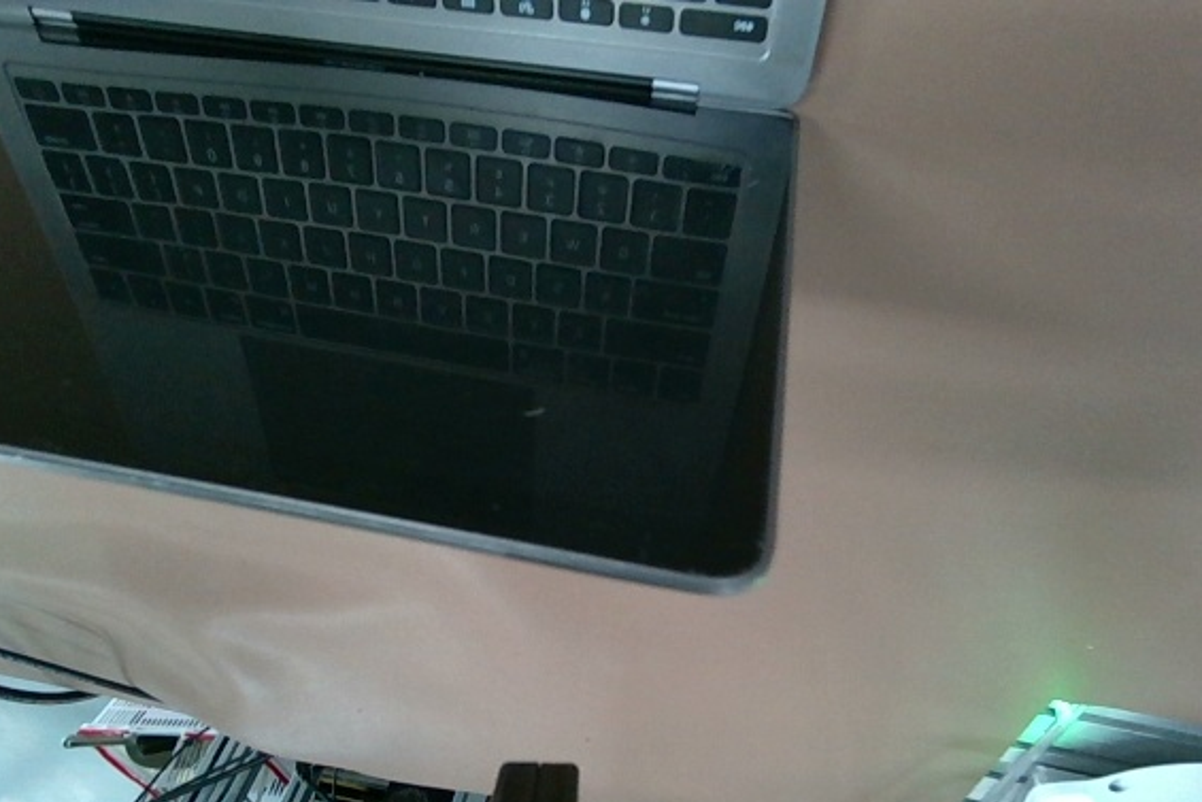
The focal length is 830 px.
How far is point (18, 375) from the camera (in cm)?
14.6
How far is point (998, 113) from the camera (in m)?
0.258
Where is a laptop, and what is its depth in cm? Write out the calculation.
Location: (426, 271)
Edge pixels: (41, 231), (784, 298)
Span in the image = √((784 - 41)² + (298 - 231)²) = 746 px
Real span ≈ 17.1 cm
Distance = focal length · real span / span in the image = 830 · 17.1 / 746 = 19.0 cm
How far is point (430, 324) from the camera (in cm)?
16.8
